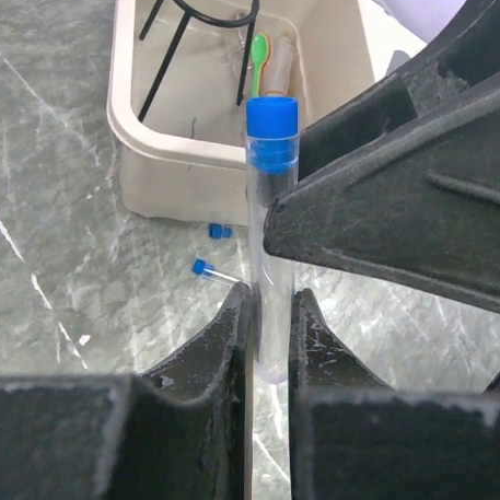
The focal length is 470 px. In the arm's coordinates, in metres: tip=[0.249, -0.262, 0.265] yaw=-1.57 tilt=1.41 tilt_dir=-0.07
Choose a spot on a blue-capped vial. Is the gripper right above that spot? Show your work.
Blue-capped vial: pixel (272, 160)
Going straight down, the gripper lands at: (279, 295)
Gap right in the image ≈ -0.025 m
Gap up in the image ≈ 0.006 m
Image right, in the arm's axes = (cos(yaw), sin(yaw)) = (cos(-1.57), sin(-1.57)) = (0.001, -1.000)
Image up, in the arm's axes = (-sin(yaw), cos(yaw)) = (1.000, 0.001)
Move = gap right · image right + gap up · image up = -0.025 · (0.001, -1.000) + 0.006 · (1.000, 0.001) = (0.006, 0.025) m
New position = tip + move = (0.249, -0.262) + (0.006, 0.025) = (0.255, -0.237) m
Length of the move = √(0.006² + 0.025²) = 0.026 m
Lined up (within 0.02 m)? 0.026 ≥ 0.02, so no
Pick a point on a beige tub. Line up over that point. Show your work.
Beige tub: pixel (163, 160)
Going straight down, the gripper lands at: (279, 295)
Gap right in the image ≈ -0.031 m
Gap up in the image ≈ 0.136 m
Image right, in the arm's axes = (cos(yaw), sin(yaw)) = (cos(-1.57), sin(-1.57)) = (0.001, -1.000)
Image up, in the arm's axes = (-sin(yaw), cos(yaw)) = (1.000, 0.001)
Move = gap right · image right + gap up · image up = -0.031 · (0.001, -1.000) + 0.136 · (1.000, 0.001) = (0.136, 0.031) m
New position = tip + move = (0.249, -0.262) + (0.136, 0.031) = (0.385, -0.231) m
Length of the move = √(0.136² + 0.031²) = 0.139 m
Lined up before the move (within 0.02 m)? 0.139 ≥ 0.02, so no
